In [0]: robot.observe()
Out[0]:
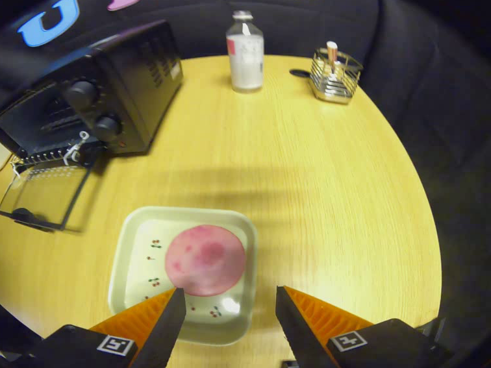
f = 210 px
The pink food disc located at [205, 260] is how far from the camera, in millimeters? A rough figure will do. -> approximately 193 millimeters
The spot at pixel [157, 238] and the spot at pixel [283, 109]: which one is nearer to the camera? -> the spot at pixel [157, 238]
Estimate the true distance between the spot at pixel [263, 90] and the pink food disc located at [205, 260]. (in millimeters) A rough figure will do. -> approximately 342 millimeters
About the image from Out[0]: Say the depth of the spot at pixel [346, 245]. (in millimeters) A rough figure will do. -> approximately 199 millimeters
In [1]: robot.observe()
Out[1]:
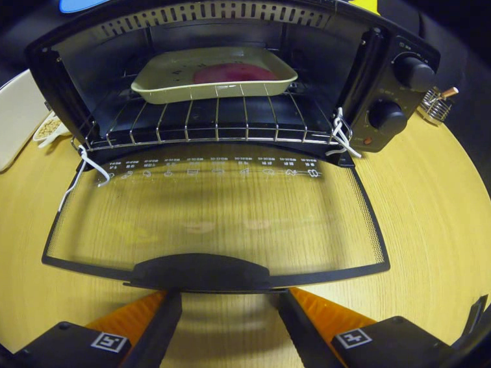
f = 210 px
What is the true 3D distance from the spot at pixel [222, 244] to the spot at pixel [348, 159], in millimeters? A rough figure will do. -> approximately 135 millimeters
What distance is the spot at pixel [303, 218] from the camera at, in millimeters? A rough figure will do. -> approximately 175 millimeters
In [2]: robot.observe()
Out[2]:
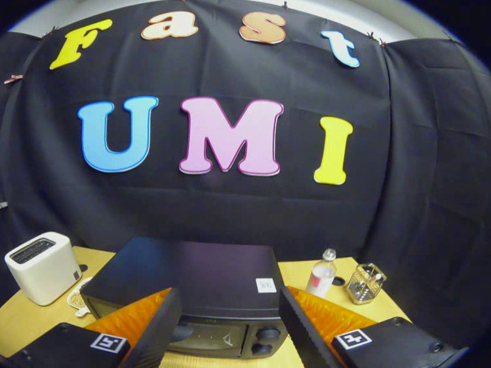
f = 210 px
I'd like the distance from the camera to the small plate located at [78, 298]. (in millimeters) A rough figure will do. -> approximately 329 millimeters
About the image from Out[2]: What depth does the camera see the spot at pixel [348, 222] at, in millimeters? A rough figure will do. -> approximately 881 millimeters
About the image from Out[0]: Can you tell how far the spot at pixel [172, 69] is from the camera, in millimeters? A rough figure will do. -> approximately 305 millimeters
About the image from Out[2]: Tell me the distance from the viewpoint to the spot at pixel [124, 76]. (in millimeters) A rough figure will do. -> approximately 639 millimeters
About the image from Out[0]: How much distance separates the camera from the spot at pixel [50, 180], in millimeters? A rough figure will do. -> approximately 269 millimeters
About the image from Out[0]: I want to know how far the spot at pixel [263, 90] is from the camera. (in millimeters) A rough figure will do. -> approximately 364 millimeters
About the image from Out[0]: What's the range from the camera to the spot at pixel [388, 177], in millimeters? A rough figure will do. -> approximately 245 millimeters
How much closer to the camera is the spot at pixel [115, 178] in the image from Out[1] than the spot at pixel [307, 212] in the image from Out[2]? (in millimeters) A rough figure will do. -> 646 millimeters
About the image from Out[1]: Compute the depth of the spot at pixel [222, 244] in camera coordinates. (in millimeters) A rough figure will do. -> approximately 157 millimeters
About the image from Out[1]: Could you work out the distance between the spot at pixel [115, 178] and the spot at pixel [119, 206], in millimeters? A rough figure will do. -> approximately 41 millimeters
